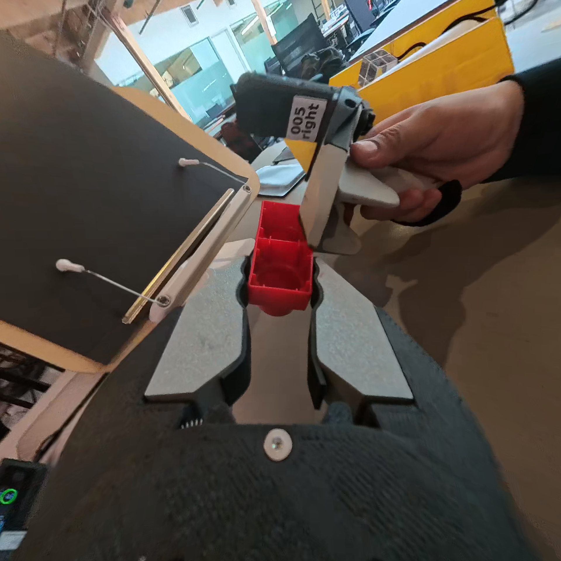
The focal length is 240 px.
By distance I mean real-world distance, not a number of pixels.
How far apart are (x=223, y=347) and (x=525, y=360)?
17.4cm

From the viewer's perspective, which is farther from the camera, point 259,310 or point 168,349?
point 259,310

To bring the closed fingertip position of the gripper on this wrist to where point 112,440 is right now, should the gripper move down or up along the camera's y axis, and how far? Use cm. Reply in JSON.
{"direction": "down", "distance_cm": 5.1}

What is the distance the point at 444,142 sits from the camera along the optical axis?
0.169 meters

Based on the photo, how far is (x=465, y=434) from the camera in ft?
0.181

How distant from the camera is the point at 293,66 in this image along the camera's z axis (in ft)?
6.013

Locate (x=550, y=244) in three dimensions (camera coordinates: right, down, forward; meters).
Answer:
(0.196, -0.026, 0.171)

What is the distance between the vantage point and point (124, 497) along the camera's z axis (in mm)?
43

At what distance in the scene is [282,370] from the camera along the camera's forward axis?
0.709 feet

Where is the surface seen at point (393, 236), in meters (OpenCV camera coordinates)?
(0.123, -0.048, 0.255)

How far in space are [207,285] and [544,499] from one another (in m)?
0.178

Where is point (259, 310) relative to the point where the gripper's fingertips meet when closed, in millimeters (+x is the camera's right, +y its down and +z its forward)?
(-26, 51, 134)

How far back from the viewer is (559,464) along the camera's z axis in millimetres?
109

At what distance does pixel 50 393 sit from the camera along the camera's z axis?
0.428 meters

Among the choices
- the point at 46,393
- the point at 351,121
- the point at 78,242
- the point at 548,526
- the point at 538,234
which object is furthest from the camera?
the point at 46,393

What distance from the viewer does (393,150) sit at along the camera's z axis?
16.0cm

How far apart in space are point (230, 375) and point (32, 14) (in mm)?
6417

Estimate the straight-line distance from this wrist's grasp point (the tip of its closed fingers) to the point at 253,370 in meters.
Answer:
0.134

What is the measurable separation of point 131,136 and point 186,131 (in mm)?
77

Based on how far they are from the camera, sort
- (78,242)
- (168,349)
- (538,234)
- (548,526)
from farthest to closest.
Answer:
(78,242) → (538,234) → (548,526) → (168,349)

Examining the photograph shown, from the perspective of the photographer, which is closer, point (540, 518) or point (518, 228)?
point (540, 518)

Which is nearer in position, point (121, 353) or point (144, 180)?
point (121, 353)

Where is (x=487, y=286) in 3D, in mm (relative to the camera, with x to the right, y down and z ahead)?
(153, 4, 175)

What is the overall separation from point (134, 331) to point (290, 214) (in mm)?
177

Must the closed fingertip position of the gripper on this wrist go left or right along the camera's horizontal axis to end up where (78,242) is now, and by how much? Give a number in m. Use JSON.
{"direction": "left", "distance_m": 0.190}

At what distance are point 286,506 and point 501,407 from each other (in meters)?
0.153

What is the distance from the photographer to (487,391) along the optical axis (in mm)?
137
